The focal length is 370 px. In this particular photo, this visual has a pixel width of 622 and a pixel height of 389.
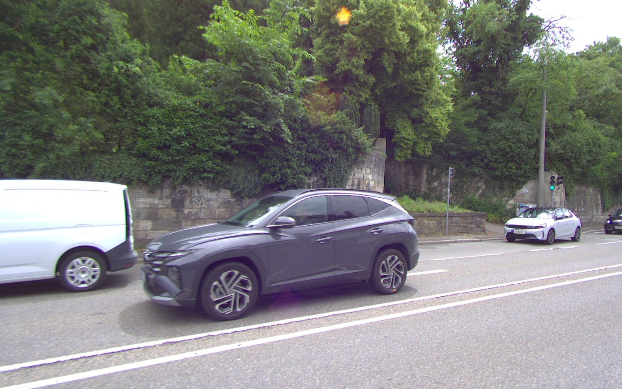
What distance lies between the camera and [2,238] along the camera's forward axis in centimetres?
562

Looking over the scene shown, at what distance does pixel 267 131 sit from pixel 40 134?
563 cm

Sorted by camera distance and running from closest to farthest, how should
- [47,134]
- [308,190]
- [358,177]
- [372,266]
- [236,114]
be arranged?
[372,266], [47,134], [236,114], [308,190], [358,177]

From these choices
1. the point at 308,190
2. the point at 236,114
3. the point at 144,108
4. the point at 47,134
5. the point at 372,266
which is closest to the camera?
the point at 372,266

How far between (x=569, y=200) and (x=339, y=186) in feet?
67.1

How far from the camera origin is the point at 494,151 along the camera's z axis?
76.4ft

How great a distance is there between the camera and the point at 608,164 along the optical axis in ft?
93.5

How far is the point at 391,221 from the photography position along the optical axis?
6.12 metres

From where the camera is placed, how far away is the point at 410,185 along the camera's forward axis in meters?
26.2

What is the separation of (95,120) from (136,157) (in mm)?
1330

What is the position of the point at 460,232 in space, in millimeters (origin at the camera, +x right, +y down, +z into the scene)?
(7089, 1715, 17224)

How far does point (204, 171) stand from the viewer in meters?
11.2

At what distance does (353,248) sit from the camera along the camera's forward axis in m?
5.52

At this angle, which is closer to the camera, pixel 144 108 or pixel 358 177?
pixel 144 108

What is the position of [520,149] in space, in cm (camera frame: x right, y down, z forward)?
(1349, -277, 2332)

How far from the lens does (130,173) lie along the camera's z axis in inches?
406

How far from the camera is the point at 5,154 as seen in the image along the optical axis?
8955 millimetres

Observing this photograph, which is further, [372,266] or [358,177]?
[358,177]

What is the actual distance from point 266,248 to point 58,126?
25.5 ft

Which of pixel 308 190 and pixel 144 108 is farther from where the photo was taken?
pixel 308 190

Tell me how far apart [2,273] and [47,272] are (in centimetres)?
55

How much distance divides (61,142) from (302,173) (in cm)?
680

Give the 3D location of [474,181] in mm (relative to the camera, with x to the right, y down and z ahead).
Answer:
(10981, -844, 24350)
